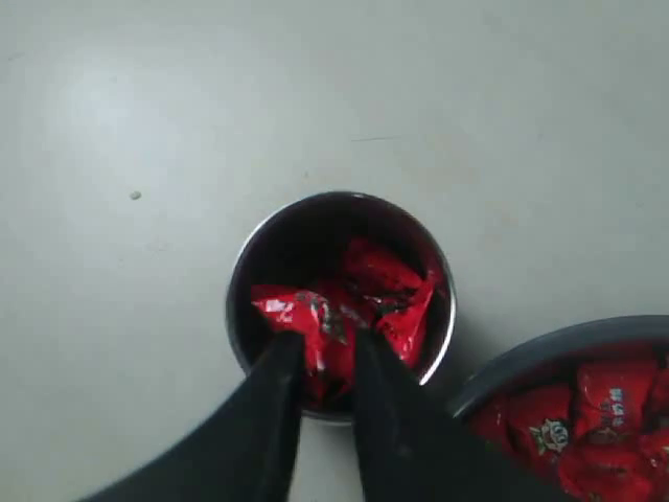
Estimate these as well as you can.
The spot at pixel <583, 334> further away than the spot at pixel <652, 283>? Reply YES or NO.
NO
Which one is closer up, the spot at pixel <420, 70> or the spot at pixel <498, 335>?
the spot at pixel <498, 335>
I'd like the distance from the camera to the spot at pixel <457, 20>.
25.5 cm
